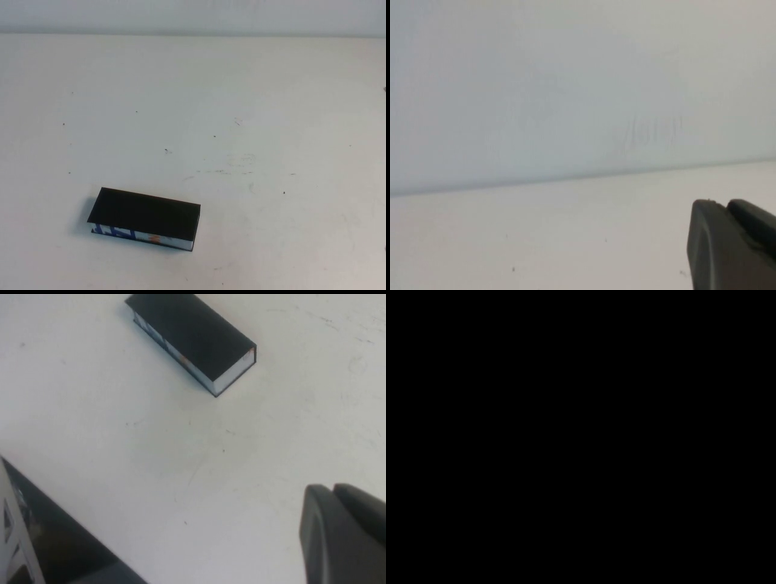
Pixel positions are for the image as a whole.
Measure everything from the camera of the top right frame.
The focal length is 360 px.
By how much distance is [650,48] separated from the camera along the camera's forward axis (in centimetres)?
62.6

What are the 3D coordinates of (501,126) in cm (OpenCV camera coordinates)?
(-13.8, -4.1, 63.9)

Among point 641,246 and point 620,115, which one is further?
point 620,115

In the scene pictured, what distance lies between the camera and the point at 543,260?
1.513 ft

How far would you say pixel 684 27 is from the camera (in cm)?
62.2

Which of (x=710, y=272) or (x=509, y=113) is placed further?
(x=509, y=113)

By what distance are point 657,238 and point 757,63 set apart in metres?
0.388

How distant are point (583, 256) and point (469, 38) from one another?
37.8cm

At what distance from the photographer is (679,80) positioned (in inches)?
25.85

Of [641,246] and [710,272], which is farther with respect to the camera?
[641,246]

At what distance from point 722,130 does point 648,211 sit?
25.3cm

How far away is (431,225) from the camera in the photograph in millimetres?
563

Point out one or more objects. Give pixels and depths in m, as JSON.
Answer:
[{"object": "pale wall", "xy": [571, 78], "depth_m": 0.626}]

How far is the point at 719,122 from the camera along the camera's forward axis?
0.699 meters

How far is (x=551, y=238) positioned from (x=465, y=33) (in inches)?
13.56

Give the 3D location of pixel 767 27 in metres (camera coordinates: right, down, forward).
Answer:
(0.326, -0.214, 0.641)

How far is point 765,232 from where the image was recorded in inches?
3.41

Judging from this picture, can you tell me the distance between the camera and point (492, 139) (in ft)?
2.119
